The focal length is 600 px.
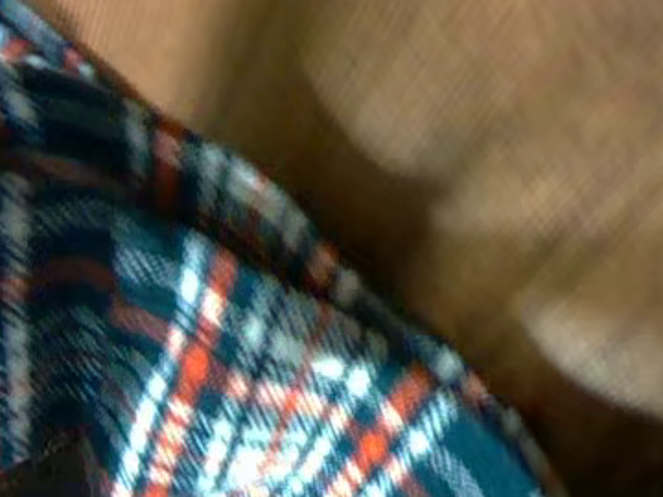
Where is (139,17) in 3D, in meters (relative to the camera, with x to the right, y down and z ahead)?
(-0.045, -0.055, 0.148)

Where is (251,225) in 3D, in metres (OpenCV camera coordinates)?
(-0.014, -0.004, 0.114)

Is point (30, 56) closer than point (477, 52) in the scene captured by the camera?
No

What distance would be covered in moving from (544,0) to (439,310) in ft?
0.19

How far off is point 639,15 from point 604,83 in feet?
0.04

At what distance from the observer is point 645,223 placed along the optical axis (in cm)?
8.8

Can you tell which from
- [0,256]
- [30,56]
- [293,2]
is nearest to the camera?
[0,256]

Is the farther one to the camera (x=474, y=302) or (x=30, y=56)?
(x=30, y=56)

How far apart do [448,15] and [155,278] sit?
0.221ft

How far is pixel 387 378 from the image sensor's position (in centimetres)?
9.8

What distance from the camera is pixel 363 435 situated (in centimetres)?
10.2

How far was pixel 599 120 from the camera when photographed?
89mm

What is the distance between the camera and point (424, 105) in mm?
107

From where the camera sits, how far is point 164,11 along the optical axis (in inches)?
5.61

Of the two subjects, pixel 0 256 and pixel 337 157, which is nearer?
pixel 0 256

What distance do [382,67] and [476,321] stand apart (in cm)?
5.0

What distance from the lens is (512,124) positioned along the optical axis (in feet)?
0.32

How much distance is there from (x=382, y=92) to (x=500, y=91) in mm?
23

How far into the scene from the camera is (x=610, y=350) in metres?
0.10

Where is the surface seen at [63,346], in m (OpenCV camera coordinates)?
(-0.046, 0.017, 0.109)

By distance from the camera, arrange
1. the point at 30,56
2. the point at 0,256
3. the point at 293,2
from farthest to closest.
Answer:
the point at 30,56
the point at 293,2
the point at 0,256

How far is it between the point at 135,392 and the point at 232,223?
0.117 feet

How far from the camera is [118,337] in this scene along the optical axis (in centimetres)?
11.2
